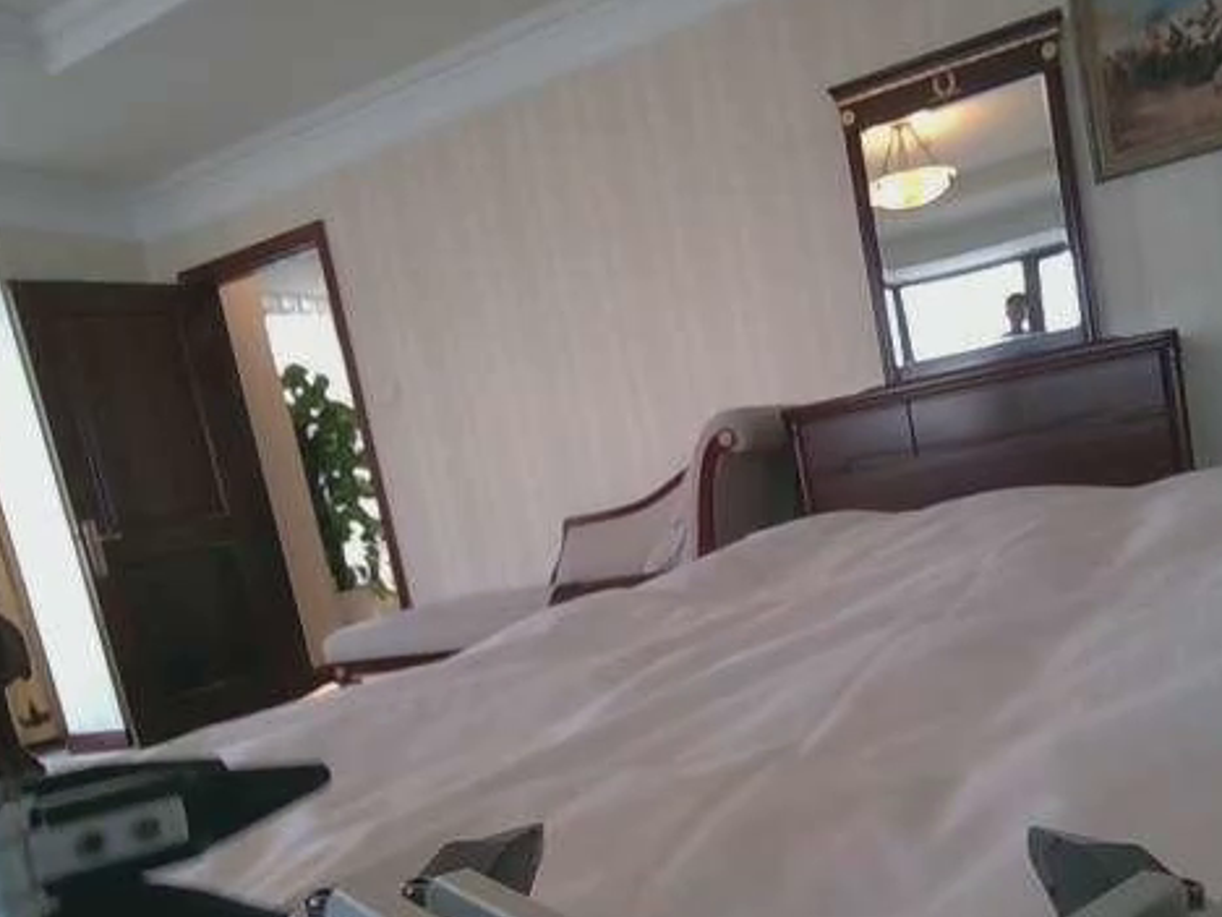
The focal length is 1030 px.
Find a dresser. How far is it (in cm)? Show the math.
Position in the image: (1092, 414)
Opposite edges: (797, 457), (1185, 404)
Size in the image = √((1185 − 797)² + (457 − 404)²) = 392 px
Actual size ≈ 112.5 cm
Depth = focal length × actual size / size in the image = 1030 × 112.5 / 392 = 295.6 cm
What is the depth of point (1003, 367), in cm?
291.4
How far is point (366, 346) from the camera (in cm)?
439.2
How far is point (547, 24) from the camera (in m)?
3.737
